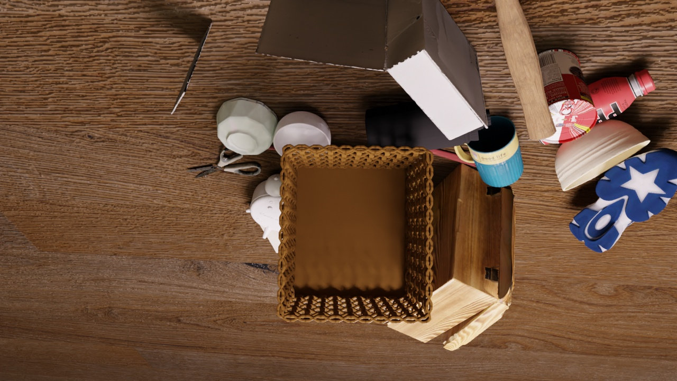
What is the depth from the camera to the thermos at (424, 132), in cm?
81.6
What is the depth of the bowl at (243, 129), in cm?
88.6
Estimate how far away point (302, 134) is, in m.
0.857
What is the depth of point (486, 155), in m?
0.828
